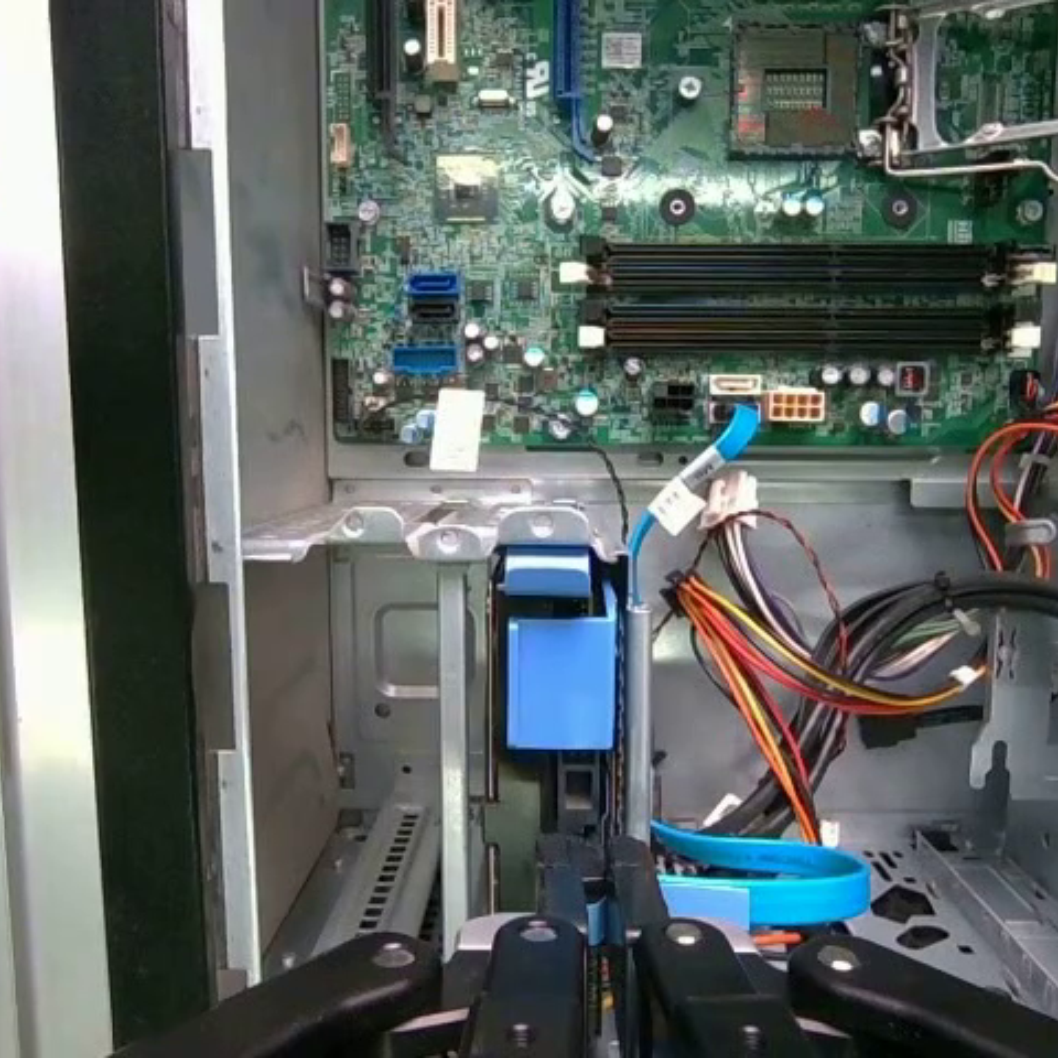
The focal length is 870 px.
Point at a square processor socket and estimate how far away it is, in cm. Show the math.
Position in the image: (796, 71)
Edge pixels: (736, 90), (857, 93)
Apparent span = √((857 - 736)² + (93 - 90)²) = 121 px
True span ≈ 4.0 cm
Distance from the camera = focal length × true span / apparent span = 870 × 4.0 / 121 = 28.8 cm
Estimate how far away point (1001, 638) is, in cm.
26.6
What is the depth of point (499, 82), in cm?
29.2
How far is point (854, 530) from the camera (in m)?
0.317
